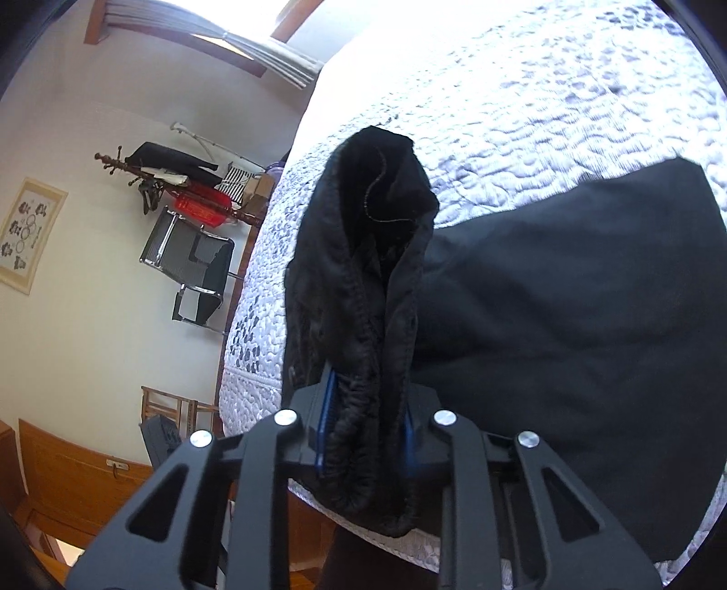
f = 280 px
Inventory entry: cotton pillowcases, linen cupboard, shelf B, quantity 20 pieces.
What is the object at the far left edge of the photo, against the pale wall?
It is a framed picture hanging on the wall.
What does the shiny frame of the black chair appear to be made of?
Metal
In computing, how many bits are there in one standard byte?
Eight bits
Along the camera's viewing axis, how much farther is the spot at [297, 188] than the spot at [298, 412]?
568 mm
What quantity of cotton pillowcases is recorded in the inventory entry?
20 pieces
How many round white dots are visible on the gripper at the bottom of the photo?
Four
